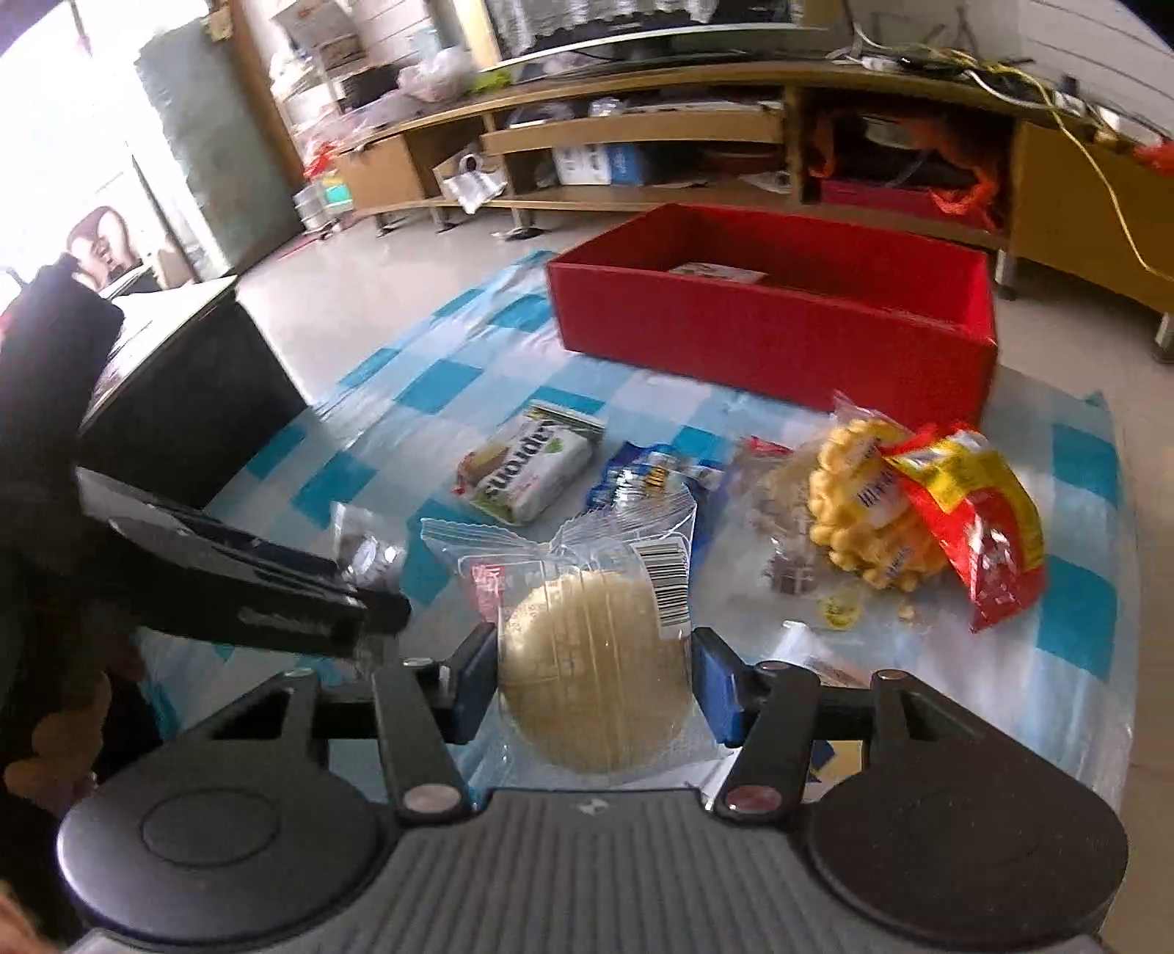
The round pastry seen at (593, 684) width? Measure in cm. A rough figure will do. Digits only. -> 4
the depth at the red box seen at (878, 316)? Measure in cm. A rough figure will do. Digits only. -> 24
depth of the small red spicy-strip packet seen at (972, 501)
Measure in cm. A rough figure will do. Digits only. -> 18
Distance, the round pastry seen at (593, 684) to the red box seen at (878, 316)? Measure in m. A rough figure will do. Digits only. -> 0.23
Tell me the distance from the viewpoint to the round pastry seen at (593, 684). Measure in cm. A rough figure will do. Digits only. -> 12
